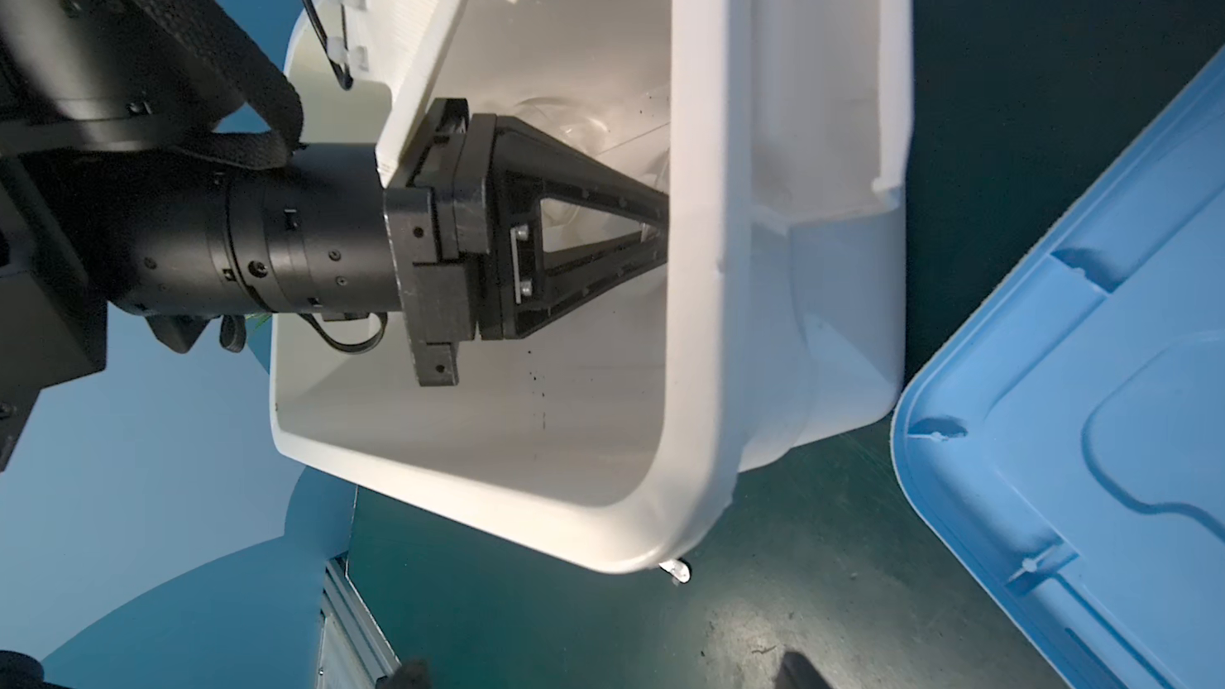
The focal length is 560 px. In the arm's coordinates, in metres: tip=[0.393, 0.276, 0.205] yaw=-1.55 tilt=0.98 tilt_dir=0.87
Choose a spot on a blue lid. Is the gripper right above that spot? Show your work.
Blue lid: pixel (1140, 423)
Spot straight below the gripper: (943, 542)
Offset right in the picture ≈ 0.060 m
Offset up in the picture ≈ 0.042 m
Picture right, in the arm's axes = (cos(yaw), sin(yaw)) = (cos(-1.55), sin(-1.55)) = (0.021, -1.000)
Picture up, in the arm's axes = (-sin(yaw), cos(yaw)) = (1.000, 0.021)
Move = offset right × picture right + offset up × picture up = 0.060 × (0.021, -1.000) + 0.042 × (1.000, 0.021) = (0.043, -0.059) m
New position = tip + move = (0.393, 0.276) + (0.043, -0.059) = (0.436, 0.217) m
Distance to move = √(0.043² + (-0.059)²) = 0.073 m
Lined up (within 0.02 m)? 0.073 ≥ 0.02, so no
